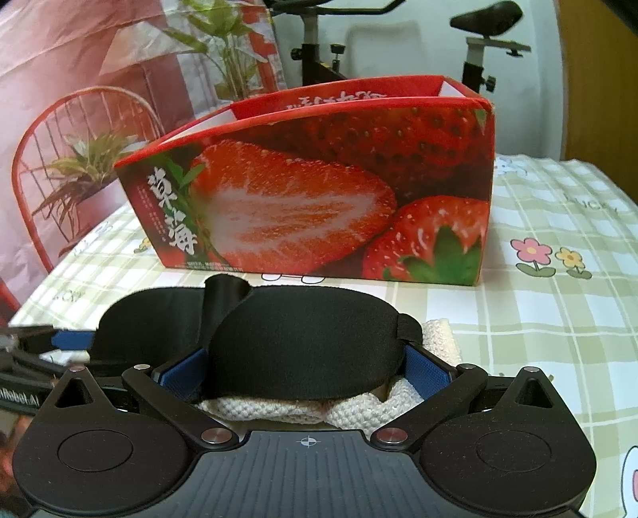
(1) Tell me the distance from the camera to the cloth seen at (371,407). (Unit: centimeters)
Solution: It's about 10.6 centimeters away.
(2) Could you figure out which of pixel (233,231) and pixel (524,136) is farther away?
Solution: Looks like pixel (524,136).
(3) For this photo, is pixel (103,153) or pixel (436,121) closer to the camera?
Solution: Pixel (436,121), I think.
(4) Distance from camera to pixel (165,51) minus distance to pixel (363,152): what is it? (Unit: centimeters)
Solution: Pixel (165,51) is 39.2 centimeters farther back.
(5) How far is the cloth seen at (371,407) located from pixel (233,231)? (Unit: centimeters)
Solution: Roughly 17.4 centimeters.
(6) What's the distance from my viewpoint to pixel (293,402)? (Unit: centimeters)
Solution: The camera is 12.0 centimeters from pixel (293,402).
